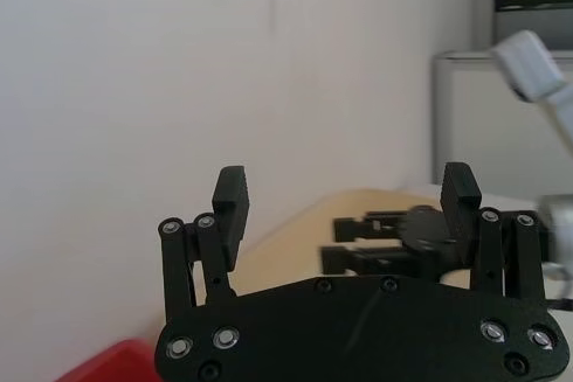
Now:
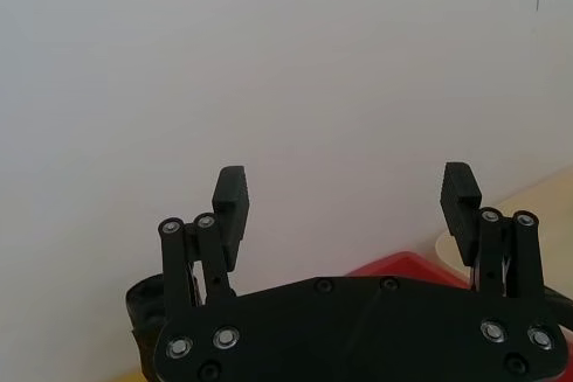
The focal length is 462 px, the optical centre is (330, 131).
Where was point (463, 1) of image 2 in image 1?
[178, 25]
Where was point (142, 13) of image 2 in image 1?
out of view
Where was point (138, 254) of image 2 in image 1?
out of view
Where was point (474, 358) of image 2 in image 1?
on the gripper
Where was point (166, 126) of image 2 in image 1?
out of view
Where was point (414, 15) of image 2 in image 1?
[107, 41]
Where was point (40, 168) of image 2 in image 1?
out of view
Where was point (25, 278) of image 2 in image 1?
out of view
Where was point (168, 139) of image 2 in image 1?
out of view
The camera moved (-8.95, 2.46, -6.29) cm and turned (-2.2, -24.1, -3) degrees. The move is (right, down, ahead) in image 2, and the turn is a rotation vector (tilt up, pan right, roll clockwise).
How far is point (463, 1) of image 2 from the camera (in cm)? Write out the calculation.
In image 1: (178, 25)
Lens distortion: small
Without the rotation = (178, 25) rotated by (2.2, 24.1, 3) degrees = (383, 8)
Parallax in x = 383 - 463 = -80 px
Pixels from centre = 383 - 330 = 53 px
Depth = (focal length * move right - pixels from centre * move ahead) / parallax = (462 * (-8.95) - 53 * (-6.29)) / (-80) = (-4134.9 - (-333.37)) / (-80) = -3801.53 / (-80) = 47.5 cm
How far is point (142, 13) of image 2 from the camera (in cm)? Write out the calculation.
In image 1: out of view, so can't triangulate
Depth by eye ≈ 31.7 cm
